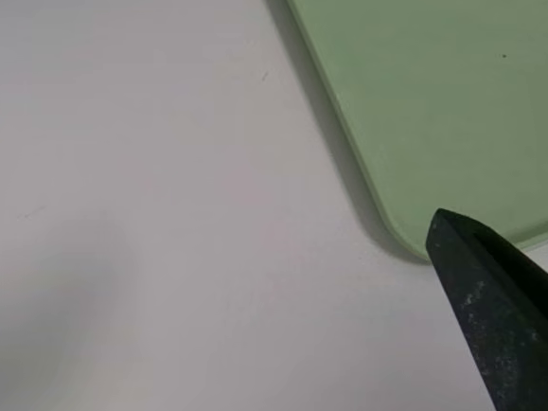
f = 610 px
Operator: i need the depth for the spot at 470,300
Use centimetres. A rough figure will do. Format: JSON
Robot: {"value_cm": 12}
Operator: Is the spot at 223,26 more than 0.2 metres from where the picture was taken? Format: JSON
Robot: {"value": true}
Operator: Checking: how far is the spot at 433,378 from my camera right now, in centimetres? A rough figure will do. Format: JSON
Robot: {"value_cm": 28}
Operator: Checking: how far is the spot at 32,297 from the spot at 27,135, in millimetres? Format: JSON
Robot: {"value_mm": 79}
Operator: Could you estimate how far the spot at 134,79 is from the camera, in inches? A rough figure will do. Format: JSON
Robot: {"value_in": 12}
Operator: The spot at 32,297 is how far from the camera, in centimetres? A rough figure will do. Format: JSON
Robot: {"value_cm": 26}
